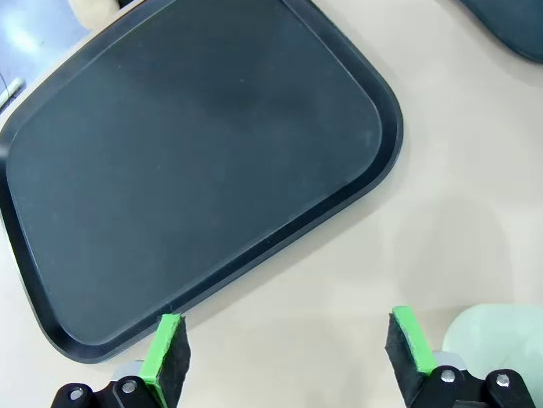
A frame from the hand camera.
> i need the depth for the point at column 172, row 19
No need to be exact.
30 centimetres
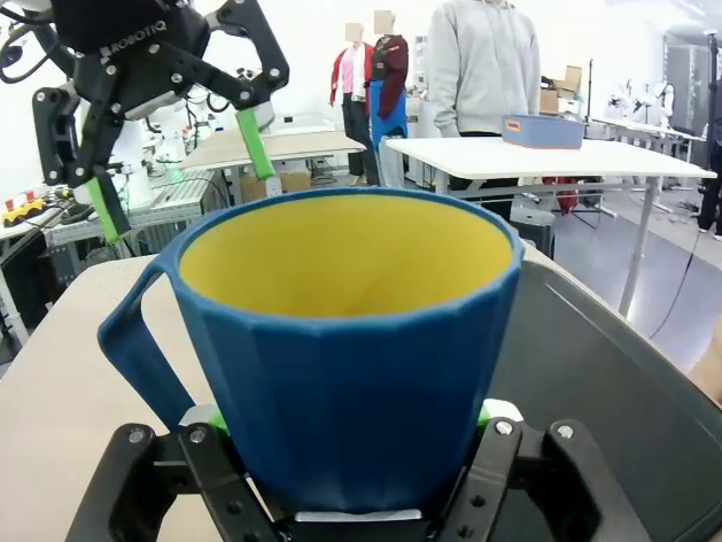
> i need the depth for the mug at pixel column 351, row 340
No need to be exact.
6 centimetres
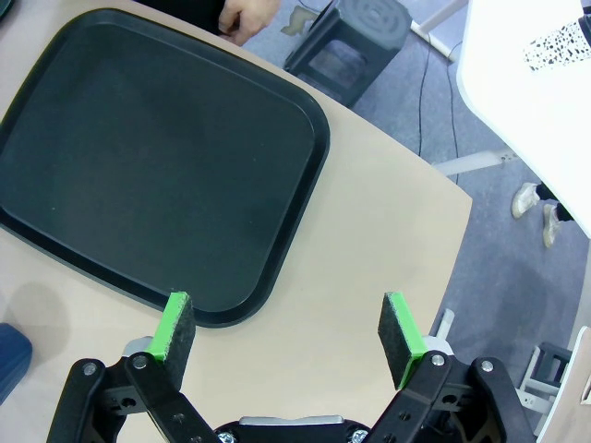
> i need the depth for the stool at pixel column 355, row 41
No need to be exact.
97 centimetres
